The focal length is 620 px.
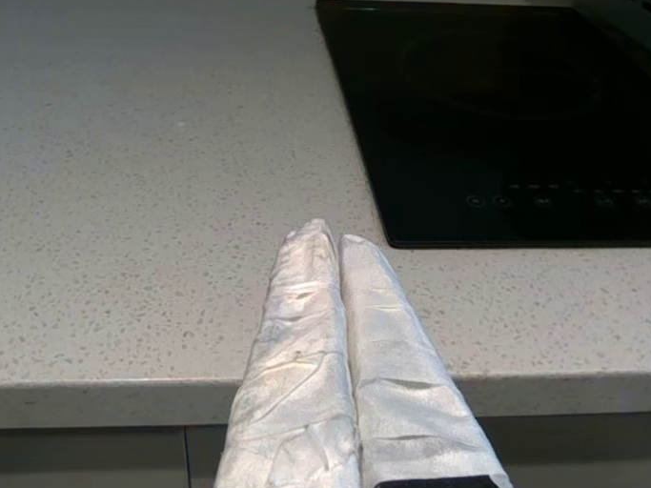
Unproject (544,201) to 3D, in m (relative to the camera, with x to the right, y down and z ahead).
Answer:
(0.152, -0.029, 0.450)

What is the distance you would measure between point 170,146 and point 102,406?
220mm

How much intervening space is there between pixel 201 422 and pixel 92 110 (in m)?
0.289

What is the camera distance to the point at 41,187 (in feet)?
1.331

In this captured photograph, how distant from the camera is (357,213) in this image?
1.381 ft

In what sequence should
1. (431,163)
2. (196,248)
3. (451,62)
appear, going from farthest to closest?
(451,62) > (431,163) > (196,248)

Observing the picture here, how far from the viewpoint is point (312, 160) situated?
0.467 meters

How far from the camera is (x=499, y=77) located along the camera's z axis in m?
0.598

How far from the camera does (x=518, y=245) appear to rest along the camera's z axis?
414 millimetres

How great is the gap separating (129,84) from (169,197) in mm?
166

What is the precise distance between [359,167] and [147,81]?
0.208 meters

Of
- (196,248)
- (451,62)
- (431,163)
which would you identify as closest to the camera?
(196,248)

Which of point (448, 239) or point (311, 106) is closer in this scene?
point (448, 239)

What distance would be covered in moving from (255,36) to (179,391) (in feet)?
1.399

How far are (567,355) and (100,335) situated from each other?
25.2cm

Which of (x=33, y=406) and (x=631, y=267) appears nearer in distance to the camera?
(x=33, y=406)

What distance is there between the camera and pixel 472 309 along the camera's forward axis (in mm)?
365

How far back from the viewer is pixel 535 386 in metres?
0.340

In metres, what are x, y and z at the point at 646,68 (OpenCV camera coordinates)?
(0.312, -0.171, 0.644)

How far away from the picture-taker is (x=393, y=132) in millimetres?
504

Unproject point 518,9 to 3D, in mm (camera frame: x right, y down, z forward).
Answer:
(214, -263, 734)

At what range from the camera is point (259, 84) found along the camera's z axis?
0.550 metres

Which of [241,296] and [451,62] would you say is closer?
[241,296]
